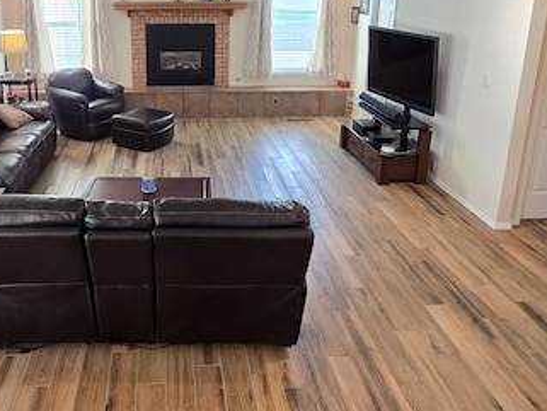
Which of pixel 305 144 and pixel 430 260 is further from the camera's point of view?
pixel 305 144

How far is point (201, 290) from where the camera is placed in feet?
10.5

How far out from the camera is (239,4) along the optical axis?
28.1 feet

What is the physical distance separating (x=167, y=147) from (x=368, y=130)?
250 cm

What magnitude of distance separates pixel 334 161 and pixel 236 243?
167 inches

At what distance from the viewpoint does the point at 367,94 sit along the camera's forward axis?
299 inches

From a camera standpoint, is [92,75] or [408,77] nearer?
[408,77]

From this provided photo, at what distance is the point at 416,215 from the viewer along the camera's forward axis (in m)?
5.60

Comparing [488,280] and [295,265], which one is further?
[488,280]

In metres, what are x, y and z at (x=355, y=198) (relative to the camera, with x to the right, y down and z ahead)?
(0.79, -0.07, 5.94)

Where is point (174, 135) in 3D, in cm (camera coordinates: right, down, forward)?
(-138, -97, 784)

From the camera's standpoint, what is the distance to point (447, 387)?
3.31 metres

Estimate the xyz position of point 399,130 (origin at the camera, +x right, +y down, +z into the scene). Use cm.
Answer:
(136, -83, 657)

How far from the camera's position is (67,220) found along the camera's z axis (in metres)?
2.93

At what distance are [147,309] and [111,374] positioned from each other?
40 cm

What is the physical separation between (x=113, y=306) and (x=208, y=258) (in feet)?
2.13

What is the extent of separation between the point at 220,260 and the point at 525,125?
3273 mm

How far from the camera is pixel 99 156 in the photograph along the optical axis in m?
6.90

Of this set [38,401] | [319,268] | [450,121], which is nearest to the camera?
[38,401]

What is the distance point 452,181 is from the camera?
612 centimetres

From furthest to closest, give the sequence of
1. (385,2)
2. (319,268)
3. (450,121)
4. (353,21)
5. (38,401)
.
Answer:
(353,21) > (385,2) > (450,121) > (319,268) > (38,401)

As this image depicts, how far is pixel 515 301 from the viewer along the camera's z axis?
13.9 feet

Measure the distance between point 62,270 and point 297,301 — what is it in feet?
4.32
